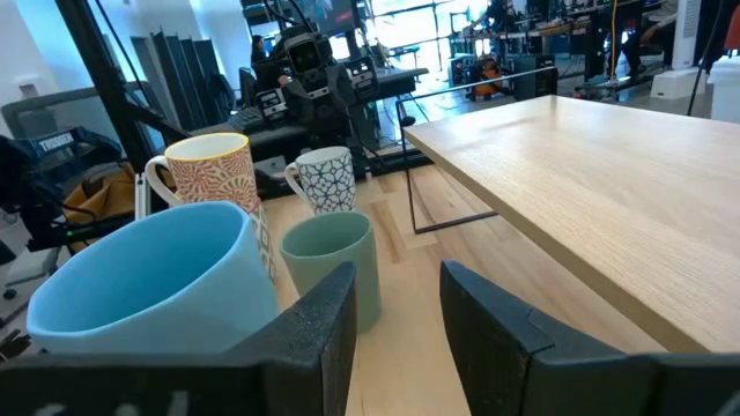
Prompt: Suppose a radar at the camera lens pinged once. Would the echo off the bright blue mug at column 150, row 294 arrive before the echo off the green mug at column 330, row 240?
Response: yes

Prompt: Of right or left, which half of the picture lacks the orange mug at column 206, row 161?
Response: right

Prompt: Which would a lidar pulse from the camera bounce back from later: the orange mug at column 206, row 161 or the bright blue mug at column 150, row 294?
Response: the orange mug

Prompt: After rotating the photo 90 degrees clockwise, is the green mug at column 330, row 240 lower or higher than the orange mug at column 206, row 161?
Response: lower

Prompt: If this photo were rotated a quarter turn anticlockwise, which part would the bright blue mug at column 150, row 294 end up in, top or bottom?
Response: bottom

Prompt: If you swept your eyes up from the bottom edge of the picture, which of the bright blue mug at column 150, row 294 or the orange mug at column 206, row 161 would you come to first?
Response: the bright blue mug

